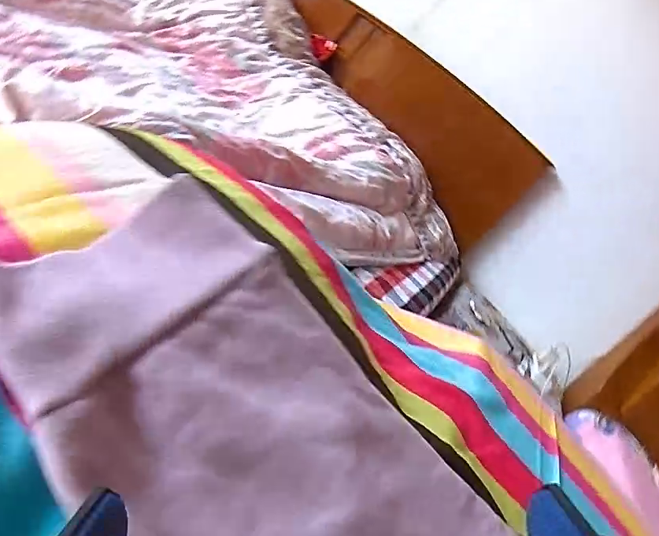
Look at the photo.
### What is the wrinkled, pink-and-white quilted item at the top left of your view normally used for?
It is normally used as bedding to keep someone warm while they sleep.

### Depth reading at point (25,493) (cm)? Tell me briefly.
Relative to the camera, point (25,493) sits at a depth of 12.5 centimetres.

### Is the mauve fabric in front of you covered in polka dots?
No, the mauve fabric is a plain solid color.

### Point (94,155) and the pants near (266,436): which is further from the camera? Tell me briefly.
Of the pair point (94,155) and the pants near (266,436), the one farther out is point (94,155).

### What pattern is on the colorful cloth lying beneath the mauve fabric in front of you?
It has stripes in several bright colors.

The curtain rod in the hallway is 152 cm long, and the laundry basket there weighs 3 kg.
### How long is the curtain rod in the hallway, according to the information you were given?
152 cm

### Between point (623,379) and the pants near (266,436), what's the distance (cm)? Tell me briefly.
The vector from point (623,379) to the pants near (266,436) has a length of 154.9 centimetres.

